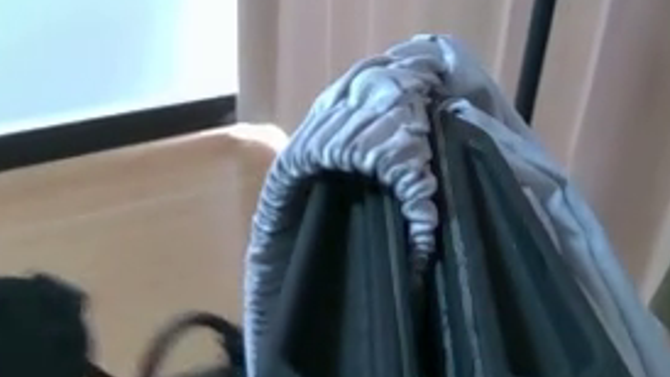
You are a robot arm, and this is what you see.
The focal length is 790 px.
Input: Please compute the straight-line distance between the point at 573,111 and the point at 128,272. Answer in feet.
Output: 3.0
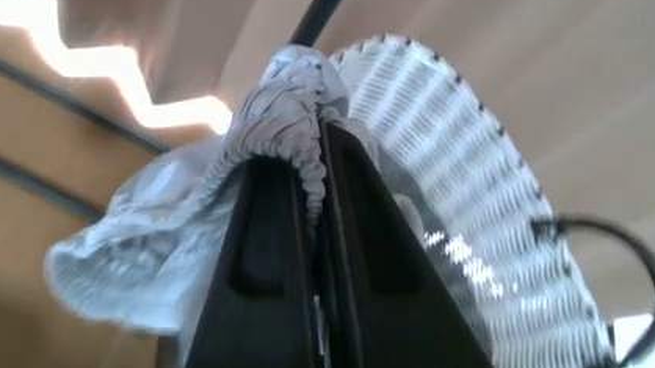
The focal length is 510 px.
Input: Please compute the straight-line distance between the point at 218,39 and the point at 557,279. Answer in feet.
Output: 1.9
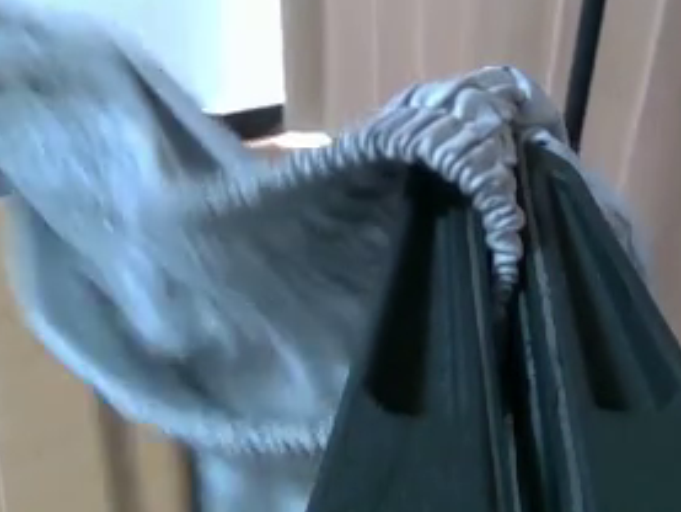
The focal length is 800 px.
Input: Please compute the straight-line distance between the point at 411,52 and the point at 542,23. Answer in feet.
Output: 1.1
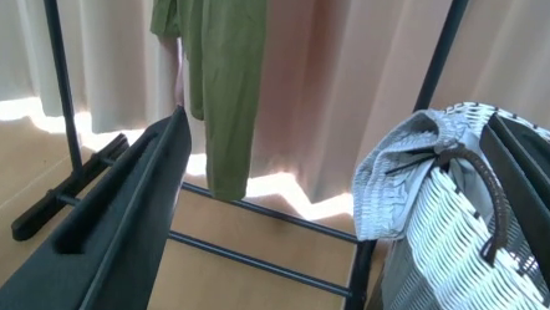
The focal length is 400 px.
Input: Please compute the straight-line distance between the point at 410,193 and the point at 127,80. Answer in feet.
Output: 2.7
